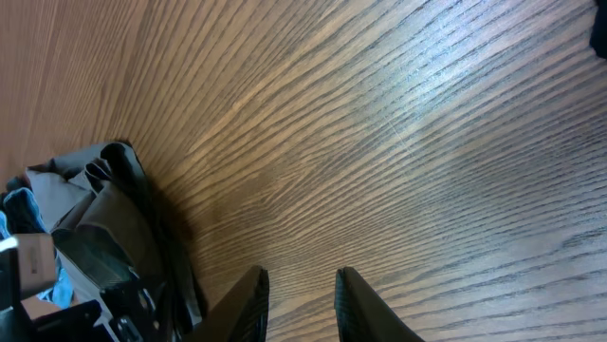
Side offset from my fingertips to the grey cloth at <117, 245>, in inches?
The lateral move that lines the hand up with the grey cloth at <117, 245> is 7 inches left.
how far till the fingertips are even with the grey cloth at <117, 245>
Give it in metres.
For the fingertips to be even with the grey cloth at <117, 245>, the arm must advance 0.16 metres.
